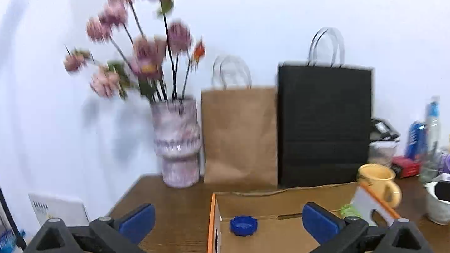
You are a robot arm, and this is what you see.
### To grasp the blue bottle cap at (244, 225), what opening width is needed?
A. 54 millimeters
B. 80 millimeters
A

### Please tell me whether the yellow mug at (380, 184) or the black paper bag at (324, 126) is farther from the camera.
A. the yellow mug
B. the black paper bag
B

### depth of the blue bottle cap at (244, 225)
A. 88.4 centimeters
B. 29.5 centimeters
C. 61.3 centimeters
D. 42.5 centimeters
D

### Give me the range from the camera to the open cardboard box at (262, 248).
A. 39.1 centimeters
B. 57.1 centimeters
A

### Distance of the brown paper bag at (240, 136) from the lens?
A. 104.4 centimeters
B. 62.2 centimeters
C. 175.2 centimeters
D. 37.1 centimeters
B

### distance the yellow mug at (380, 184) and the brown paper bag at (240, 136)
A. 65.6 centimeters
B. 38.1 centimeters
B

